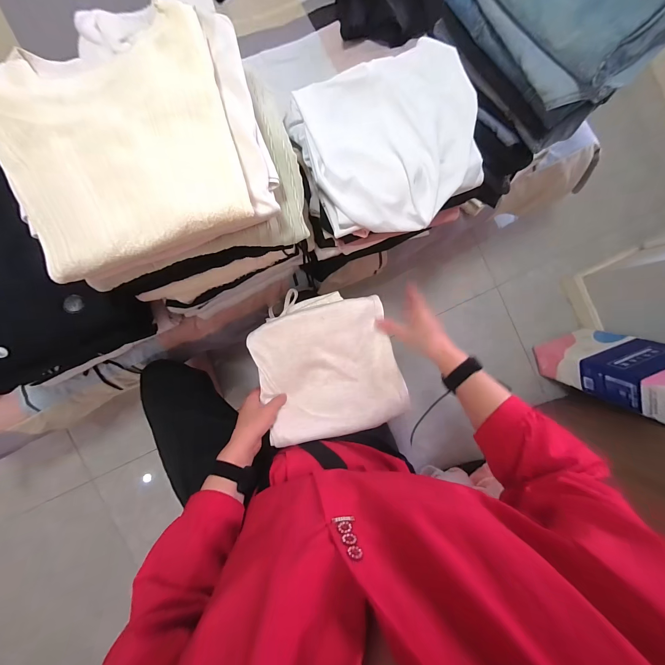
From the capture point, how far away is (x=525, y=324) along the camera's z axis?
115.5 cm

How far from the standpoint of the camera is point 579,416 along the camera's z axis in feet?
3.40

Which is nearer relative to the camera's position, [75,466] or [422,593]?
[422,593]

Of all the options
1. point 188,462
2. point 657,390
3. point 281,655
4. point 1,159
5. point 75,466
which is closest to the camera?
point 281,655

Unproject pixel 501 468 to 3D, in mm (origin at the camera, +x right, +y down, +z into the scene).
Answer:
(218, 175, 382)

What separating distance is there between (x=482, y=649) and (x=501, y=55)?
2.204ft

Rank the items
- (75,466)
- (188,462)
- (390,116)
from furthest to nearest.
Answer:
(75,466) → (188,462) → (390,116)

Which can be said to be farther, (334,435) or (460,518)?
(334,435)

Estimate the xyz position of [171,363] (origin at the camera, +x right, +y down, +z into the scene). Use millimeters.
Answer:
(-371, 71, 683)

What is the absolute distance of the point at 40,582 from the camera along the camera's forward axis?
3.775 feet

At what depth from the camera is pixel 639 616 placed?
16.2 centimetres

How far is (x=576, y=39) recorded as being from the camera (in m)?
0.38

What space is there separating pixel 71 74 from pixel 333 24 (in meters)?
0.66

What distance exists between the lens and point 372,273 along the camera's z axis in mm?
820

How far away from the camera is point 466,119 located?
43.9cm

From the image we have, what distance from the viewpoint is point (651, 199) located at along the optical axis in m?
1.14

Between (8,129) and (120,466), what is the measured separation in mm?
1123

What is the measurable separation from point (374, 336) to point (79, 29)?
86.0 centimetres

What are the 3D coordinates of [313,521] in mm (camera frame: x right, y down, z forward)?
(-17, 166, 261)

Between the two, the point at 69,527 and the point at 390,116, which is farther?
the point at 69,527

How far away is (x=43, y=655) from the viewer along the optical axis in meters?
1.14

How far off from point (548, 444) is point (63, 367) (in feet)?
2.45

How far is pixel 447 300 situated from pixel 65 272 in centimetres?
109.4
